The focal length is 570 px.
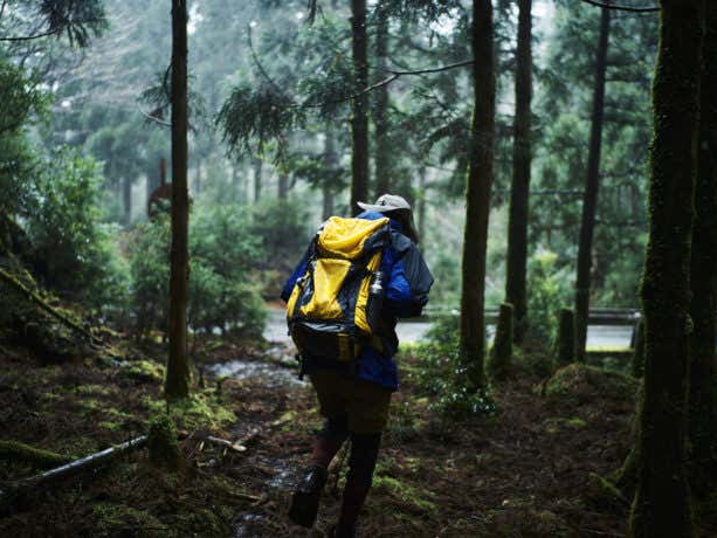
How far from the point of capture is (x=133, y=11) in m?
17.0

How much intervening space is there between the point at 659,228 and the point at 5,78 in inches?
398

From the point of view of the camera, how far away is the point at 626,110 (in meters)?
16.1

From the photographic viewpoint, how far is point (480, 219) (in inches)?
307

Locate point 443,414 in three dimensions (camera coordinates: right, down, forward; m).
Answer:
(1.11, 1.89, 7.40)

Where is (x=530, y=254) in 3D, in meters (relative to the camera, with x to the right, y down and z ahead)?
(6.24, -0.53, 20.65)

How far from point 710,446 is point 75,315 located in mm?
9518

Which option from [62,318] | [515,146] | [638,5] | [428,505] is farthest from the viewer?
[638,5]

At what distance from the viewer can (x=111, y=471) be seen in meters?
4.52

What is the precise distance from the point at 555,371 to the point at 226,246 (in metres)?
8.83

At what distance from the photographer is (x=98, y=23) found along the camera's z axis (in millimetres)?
9581

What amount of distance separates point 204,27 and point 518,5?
2547 centimetres

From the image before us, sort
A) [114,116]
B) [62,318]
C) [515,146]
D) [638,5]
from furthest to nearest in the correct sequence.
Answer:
1. [114,116]
2. [638,5]
3. [515,146]
4. [62,318]

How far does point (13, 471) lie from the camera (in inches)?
163

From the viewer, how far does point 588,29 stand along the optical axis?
15.5 metres

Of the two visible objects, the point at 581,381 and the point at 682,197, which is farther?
the point at 581,381

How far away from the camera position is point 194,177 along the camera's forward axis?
2034 inches

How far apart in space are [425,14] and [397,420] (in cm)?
616

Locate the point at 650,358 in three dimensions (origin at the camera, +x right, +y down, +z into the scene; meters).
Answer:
(1.89, 0.58, 3.66)

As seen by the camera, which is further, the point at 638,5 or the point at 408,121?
the point at 638,5

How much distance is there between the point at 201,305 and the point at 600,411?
370 inches

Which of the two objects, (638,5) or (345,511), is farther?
(638,5)

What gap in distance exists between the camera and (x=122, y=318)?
11942 millimetres
